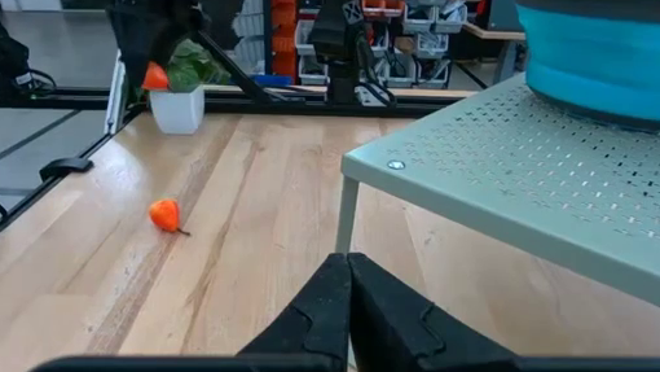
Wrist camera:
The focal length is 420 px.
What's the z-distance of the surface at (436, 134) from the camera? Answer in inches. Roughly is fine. 11 inches
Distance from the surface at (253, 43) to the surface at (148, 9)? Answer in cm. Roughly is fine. 250 centimetres
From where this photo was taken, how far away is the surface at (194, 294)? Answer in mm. 340 millimetres
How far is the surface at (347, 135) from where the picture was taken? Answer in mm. 673 millimetres
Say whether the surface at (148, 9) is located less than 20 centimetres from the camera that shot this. nope
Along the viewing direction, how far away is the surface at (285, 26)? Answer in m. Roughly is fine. 2.60 metres
